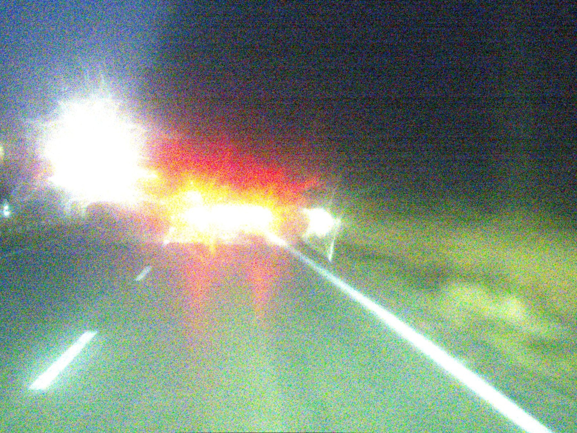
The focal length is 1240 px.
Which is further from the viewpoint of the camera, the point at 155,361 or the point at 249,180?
the point at 249,180

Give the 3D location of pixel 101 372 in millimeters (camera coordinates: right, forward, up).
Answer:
(-1608, 10578, -1329)

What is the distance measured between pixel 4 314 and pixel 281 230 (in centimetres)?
1453

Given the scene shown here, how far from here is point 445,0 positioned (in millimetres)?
30316

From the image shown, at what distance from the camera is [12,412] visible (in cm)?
853

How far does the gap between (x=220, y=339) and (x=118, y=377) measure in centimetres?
318

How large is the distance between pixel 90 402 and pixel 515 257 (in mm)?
11647

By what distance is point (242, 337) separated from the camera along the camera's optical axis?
12.7m

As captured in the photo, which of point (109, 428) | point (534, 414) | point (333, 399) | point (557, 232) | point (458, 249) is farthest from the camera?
point (458, 249)

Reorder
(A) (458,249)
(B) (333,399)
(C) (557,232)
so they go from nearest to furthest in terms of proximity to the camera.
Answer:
(B) (333,399)
(C) (557,232)
(A) (458,249)

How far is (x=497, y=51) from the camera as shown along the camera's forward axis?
87.1 feet

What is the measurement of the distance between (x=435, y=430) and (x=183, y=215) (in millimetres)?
21636

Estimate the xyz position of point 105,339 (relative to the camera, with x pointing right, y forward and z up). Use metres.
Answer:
(-1.92, 12.97, -1.28)

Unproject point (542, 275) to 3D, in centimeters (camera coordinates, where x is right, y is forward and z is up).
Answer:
(346, 1690, -79)

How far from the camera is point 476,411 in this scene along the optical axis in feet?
28.4

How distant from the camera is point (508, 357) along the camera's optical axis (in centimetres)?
1077

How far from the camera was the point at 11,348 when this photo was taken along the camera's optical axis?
1235 centimetres

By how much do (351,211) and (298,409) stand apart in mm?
27578

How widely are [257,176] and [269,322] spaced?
595 inches

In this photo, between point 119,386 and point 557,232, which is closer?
point 119,386

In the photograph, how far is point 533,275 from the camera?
17.1 m

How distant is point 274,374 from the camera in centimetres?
1025
